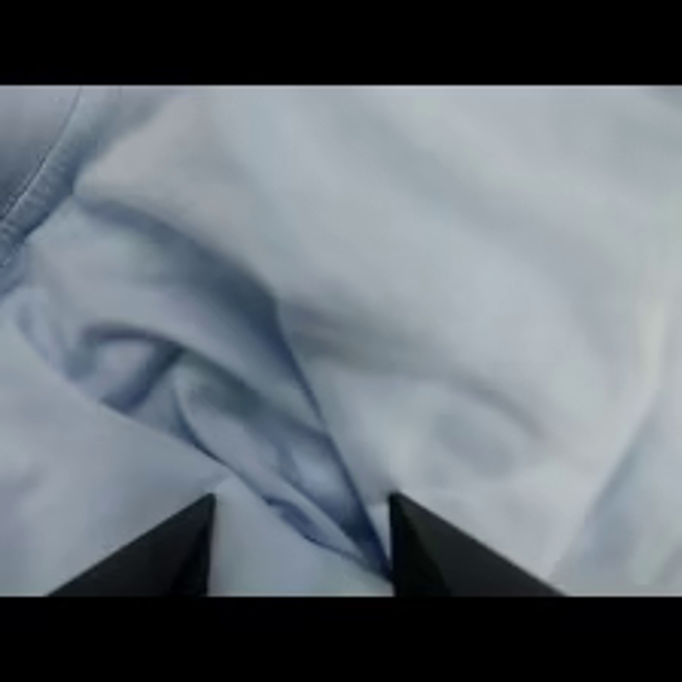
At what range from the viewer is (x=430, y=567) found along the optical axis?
0.513 feet

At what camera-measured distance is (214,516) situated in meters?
0.191

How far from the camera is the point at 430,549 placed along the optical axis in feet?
0.515

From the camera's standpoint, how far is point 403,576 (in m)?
0.180

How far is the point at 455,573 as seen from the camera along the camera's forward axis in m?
0.144

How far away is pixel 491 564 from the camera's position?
0.476 feet

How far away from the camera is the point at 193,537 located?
0.164 metres

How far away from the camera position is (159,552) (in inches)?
5.91

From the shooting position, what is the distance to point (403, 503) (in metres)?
0.185
